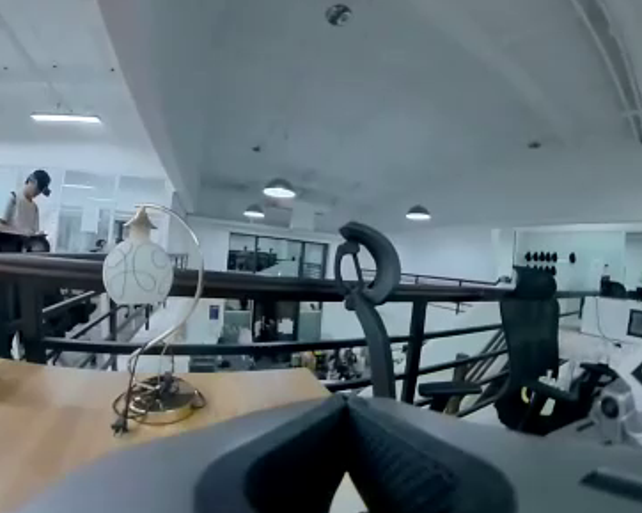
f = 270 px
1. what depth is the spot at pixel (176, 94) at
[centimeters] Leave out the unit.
218.1
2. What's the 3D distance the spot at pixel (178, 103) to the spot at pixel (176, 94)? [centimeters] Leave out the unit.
18.1
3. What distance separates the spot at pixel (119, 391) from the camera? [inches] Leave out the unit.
19.2
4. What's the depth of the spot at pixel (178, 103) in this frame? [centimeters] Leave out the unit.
234.9
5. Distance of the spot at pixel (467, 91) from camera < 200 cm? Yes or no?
no
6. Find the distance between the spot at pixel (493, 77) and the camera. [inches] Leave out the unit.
96.1
